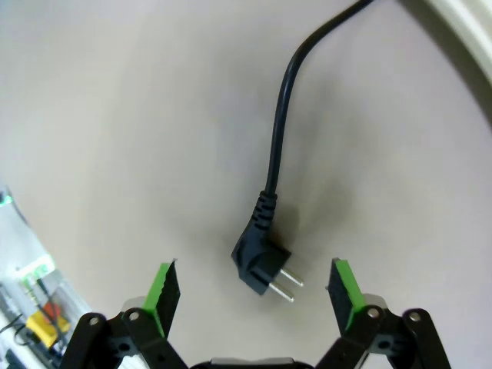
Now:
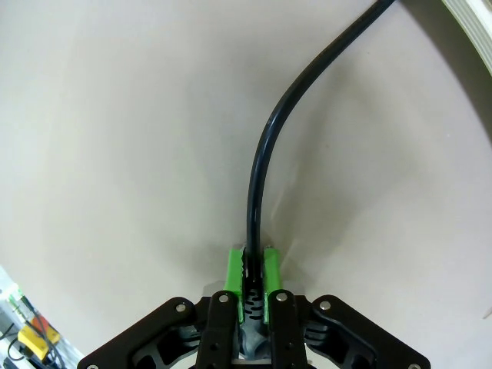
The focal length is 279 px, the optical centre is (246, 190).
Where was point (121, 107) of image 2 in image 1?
[180, 68]
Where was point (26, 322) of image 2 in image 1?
[38, 306]
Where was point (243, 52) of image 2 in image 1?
[278, 30]
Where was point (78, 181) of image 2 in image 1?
[133, 129]
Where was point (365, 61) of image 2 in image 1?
[366, 37]
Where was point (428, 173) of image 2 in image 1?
[421, 120]
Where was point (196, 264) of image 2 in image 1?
[232, 201]
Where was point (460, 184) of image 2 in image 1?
[449, 132]
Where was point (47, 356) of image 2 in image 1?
[54, 345]
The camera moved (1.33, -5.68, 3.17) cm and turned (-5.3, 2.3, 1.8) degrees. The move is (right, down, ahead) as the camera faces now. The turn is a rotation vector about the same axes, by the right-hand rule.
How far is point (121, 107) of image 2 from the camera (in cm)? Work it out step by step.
In image 1: (180, 68)
Lens distortion: too large to triangulate
Depth ≈ 14.3 cm
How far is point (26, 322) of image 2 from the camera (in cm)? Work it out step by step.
In image 1: (38, 306)
Lens distortion: too large to triangulate
Depth ≈ 38.4 cm
